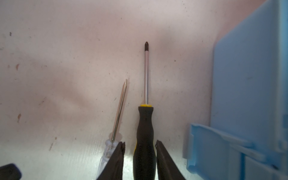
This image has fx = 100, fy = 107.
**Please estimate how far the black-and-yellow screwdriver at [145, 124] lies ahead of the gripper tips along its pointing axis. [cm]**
2.0

